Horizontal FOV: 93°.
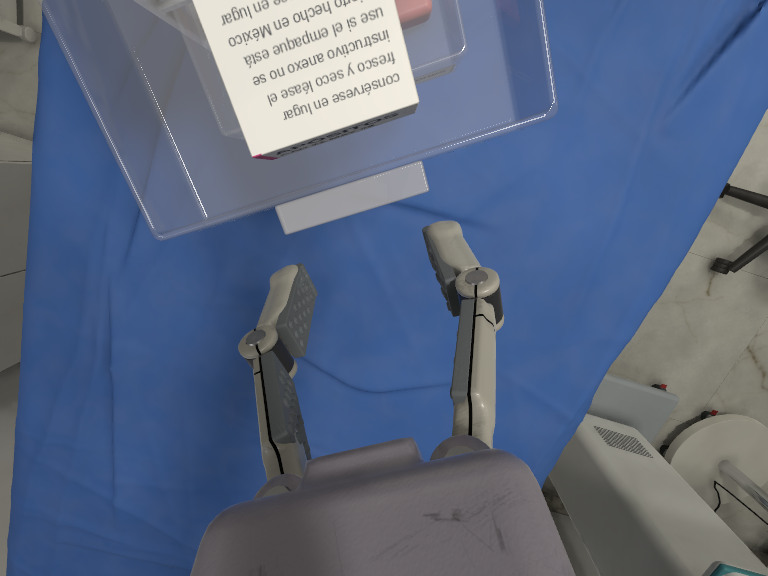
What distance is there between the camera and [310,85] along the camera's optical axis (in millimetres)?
138

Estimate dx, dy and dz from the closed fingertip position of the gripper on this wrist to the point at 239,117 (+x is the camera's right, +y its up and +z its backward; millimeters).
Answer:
(-51, 64, -13)

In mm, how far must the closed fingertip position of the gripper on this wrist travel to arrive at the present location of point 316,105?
72

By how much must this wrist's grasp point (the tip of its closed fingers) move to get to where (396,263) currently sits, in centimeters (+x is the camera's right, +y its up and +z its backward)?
(2.0, 2.6, -28.6)

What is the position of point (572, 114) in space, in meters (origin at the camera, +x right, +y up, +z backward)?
(0.188, 0.173, -0.363)

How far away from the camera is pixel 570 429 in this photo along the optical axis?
1.578 feet

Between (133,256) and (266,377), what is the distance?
0.41 m

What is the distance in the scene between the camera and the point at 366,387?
463 millimetres

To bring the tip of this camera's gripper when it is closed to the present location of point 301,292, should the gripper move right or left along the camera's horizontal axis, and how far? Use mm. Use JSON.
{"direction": "left", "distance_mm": 24}

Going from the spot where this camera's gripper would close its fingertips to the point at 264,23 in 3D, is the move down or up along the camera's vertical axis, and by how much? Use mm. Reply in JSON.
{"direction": "up", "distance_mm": 94}

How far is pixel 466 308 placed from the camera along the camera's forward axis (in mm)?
93

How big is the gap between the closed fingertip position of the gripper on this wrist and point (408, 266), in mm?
290

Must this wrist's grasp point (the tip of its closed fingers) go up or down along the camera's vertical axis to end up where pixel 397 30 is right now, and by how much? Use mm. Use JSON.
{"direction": "up", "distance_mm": 91}

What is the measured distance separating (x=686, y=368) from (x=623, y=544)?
77.8 cm

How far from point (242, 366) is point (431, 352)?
239 mm

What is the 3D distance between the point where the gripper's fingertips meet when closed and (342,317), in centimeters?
31.4

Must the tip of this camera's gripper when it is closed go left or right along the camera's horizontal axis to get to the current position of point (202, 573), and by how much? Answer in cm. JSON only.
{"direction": "left", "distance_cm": 2.0}

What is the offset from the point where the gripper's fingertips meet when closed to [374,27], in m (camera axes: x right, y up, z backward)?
(0.002, 0.092, -0.002)

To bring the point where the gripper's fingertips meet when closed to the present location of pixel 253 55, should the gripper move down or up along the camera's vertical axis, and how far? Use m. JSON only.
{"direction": "up", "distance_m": 0.084}

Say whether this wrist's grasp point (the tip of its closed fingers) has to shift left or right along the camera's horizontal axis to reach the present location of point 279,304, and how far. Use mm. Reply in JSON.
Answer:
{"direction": "left", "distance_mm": 28}
